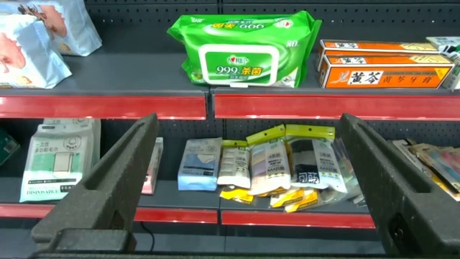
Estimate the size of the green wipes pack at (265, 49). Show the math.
True size ≈ 17.6 cm
Edge pixels: (187, 53), (311, 48)
Size in the image = √((311 - 187)² + (53 - 48)²) = 124 px
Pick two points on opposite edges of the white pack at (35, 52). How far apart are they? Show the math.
True size ≈ 11.0 cm
Edge pixels: (35, 18), (35, 87)
Size in the image = 87 - 18 = 69 px
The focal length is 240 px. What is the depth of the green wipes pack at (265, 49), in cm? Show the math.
Distance from the camera = focal length · true size / size in the image = 240 · 17.6 / 124 = 34.1 cm
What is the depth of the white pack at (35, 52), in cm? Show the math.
Distance from the camera = focal length · true size / size in the image = 240 · 11.0 / 69 = 38.3 cm
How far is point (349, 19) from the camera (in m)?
0.58
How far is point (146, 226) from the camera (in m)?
1.02
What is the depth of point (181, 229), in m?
1.00
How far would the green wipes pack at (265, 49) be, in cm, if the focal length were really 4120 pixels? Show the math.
Distance from the camera = focal length · true size / size in the image = 4120 · 17.6 / 124 = 584.8 cm
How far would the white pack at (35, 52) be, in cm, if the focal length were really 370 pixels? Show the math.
Distance from the camera = focal length · true size / size in the image = 370 · 11.0 / 69 = 59.0 cm
